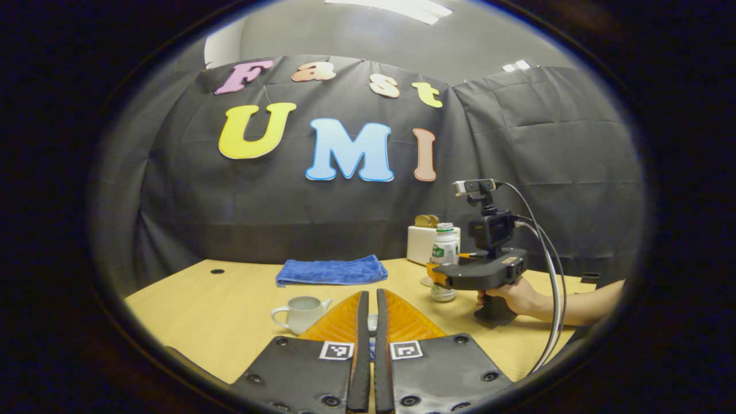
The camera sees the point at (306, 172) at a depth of 27.7 in.
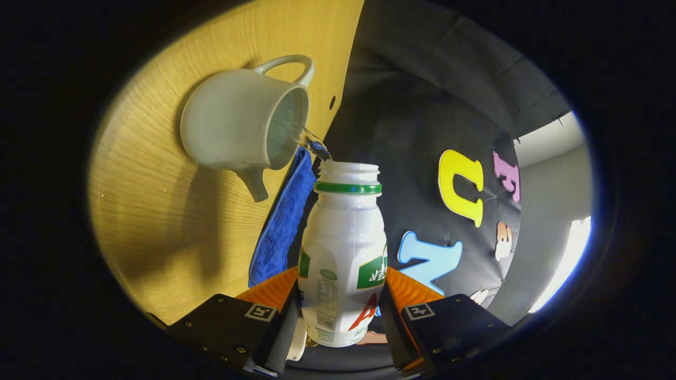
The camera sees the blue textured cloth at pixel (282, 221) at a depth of 13.4 in.
